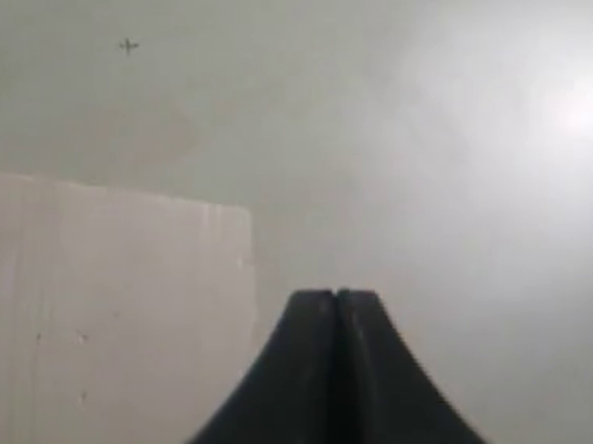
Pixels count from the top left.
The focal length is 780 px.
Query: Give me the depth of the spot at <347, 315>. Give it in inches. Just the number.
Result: 4.2
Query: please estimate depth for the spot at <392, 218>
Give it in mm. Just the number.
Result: 387
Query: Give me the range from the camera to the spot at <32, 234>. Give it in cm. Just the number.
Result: 21.0
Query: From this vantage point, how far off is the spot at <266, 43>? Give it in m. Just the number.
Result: 0.395
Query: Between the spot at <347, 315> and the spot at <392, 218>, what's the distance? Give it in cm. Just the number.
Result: 28.3
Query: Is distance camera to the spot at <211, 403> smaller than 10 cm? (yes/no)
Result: No
